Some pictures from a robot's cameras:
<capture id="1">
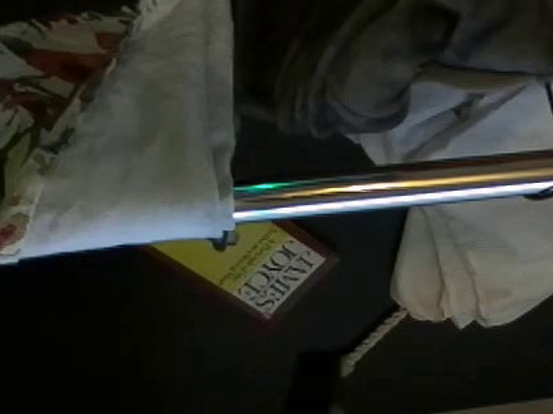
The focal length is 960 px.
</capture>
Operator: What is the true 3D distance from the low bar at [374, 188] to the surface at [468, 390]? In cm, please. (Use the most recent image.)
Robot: 68.0 centimetres
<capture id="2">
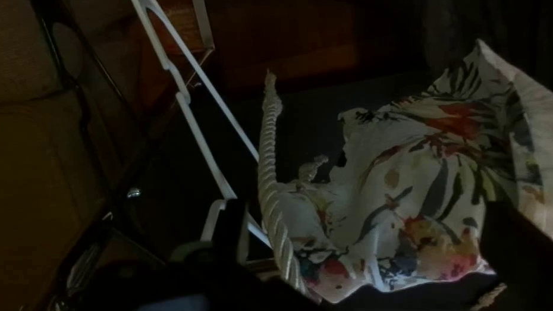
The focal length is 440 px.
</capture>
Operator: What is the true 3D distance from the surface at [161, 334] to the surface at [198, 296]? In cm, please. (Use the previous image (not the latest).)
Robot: 6.2 centimetres
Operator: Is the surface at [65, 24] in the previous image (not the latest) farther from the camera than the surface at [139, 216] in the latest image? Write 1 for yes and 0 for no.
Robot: 1
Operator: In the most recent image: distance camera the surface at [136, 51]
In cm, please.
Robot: 98.9 centimetres
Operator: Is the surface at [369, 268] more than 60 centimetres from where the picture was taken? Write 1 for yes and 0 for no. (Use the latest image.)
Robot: 0
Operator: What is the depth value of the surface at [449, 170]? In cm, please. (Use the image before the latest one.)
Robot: 46.0 centimetres
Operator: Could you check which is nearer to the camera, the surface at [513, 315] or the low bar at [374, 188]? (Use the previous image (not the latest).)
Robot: The low bar at [374, 188]
